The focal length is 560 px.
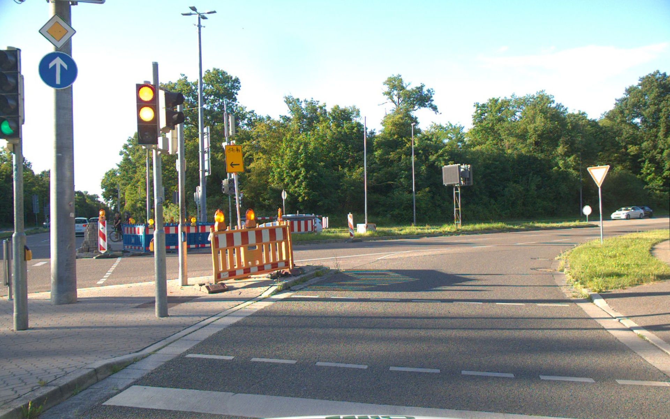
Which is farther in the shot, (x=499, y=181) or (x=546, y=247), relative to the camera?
(x=499, y=181)

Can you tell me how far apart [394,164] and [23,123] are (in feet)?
191

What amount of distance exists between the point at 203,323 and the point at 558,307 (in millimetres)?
5412

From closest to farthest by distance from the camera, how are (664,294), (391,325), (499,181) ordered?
(391,325)
(664,294)
(499,181)

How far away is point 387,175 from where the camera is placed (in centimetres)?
6455

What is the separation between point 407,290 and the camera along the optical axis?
419 inches

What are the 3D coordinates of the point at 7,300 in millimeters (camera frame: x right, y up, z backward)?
(-6031, -1629, -10201)

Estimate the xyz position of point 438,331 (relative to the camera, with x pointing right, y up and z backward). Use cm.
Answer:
(127, -153, -725)

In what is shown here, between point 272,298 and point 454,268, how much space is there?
622 centimetres

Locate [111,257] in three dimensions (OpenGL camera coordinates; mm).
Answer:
(-8086, -1738, -19913)

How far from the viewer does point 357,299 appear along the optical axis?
379 inches

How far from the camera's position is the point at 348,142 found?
6610cm

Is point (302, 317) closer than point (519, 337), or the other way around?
point (519, 337)

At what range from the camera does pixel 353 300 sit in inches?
371

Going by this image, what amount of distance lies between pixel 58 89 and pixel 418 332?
22.9 ft

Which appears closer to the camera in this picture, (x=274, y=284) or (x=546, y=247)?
(x=274, y=284)

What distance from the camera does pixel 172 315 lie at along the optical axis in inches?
320

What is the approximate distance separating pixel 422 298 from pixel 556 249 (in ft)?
42.4

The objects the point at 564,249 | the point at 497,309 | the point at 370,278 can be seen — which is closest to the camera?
the point at 497,309

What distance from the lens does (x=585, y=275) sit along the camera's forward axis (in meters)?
11.5

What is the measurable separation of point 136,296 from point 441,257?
9.89 metres

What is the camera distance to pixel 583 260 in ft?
47.8

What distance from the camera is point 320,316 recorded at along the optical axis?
8.18 metres
